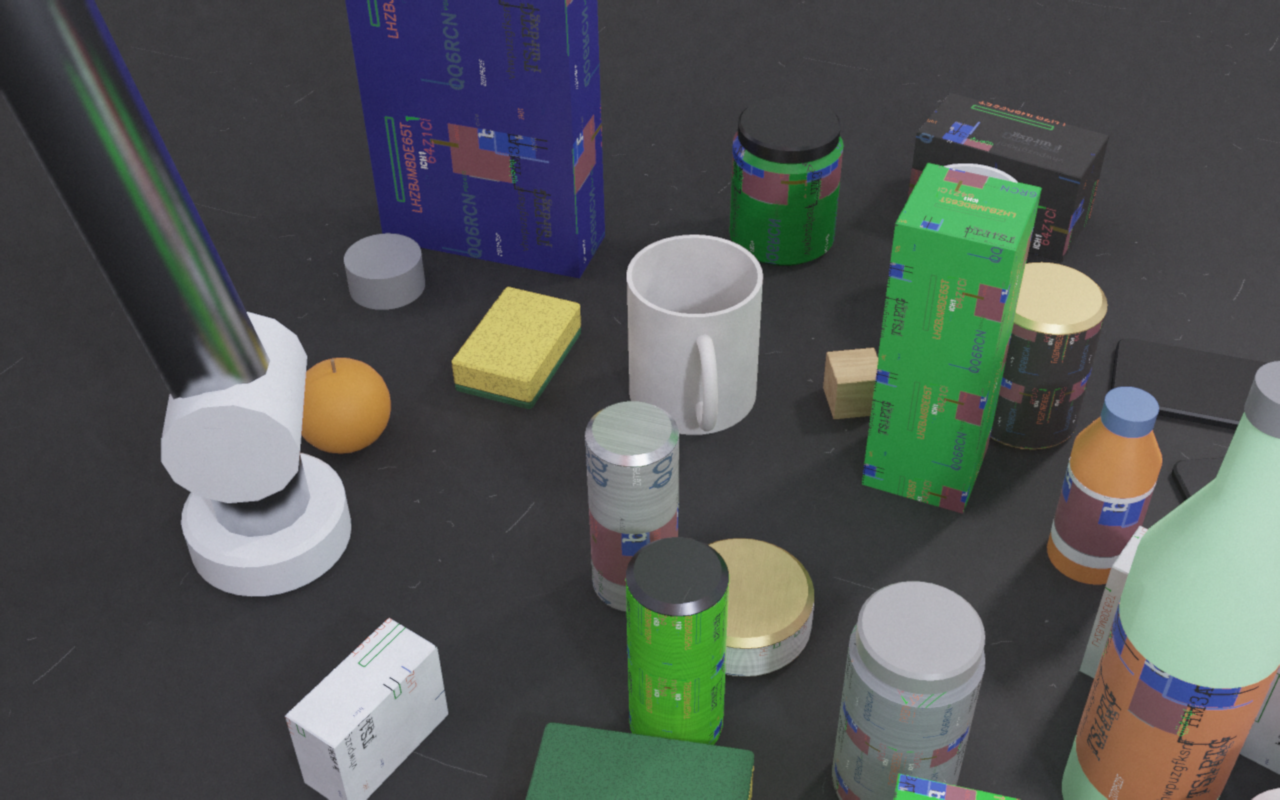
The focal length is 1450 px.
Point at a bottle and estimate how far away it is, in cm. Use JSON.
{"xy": [1106, 487], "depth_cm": 84.8}
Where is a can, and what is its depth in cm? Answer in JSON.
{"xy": [629, 489], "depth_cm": 81.2}
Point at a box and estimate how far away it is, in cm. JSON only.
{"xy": [1022, 159], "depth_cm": 111.6}
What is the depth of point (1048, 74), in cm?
137.0
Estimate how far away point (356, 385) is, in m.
0.963
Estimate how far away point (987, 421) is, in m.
0.934
